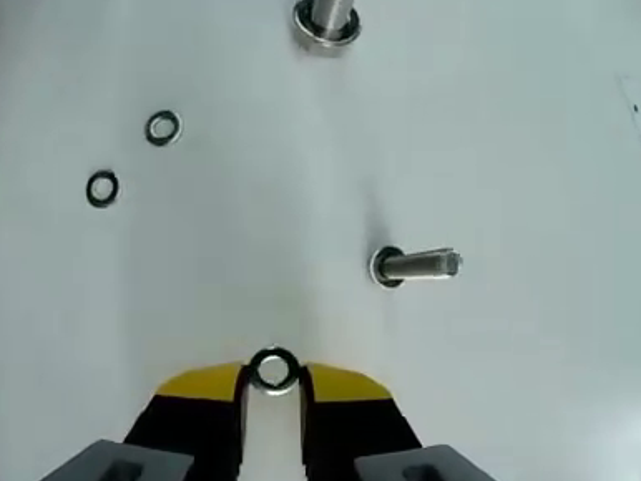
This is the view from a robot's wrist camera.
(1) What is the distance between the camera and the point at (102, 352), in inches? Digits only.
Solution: 5.3
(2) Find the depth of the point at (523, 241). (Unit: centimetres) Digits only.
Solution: 18.2
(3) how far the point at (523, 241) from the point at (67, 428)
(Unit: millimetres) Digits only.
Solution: 268
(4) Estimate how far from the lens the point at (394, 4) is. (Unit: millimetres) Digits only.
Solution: 184
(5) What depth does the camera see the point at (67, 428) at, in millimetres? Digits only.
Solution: 127
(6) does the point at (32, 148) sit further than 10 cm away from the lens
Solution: yep
